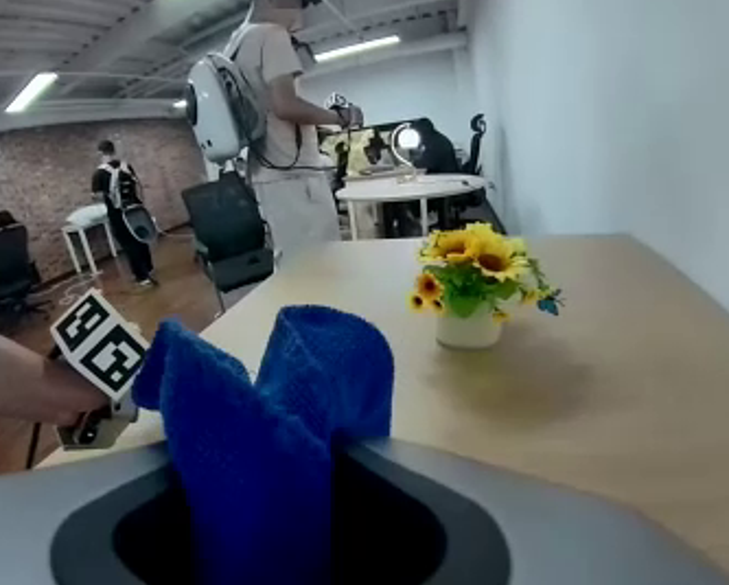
<question>Looking at this photo, is the surface at <454, 40> farther from the camera than the surface at <557, 75>?</question>
<answer>yes</answer>
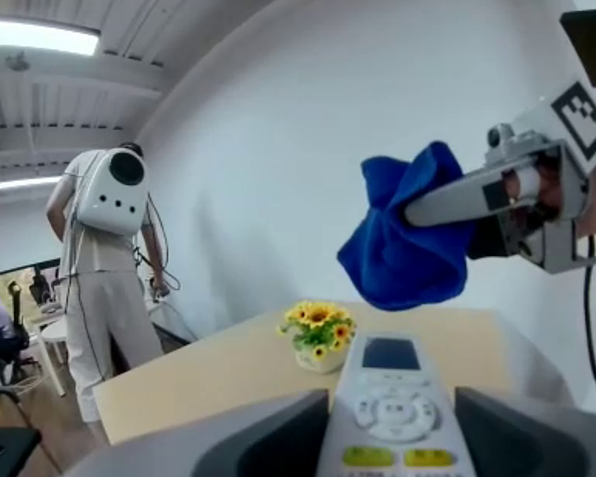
<question>Looking at this photo, is the surface at <207, 139> farther from the camera than the surface at <272, 281>?</question>
<answer>yes</answer>
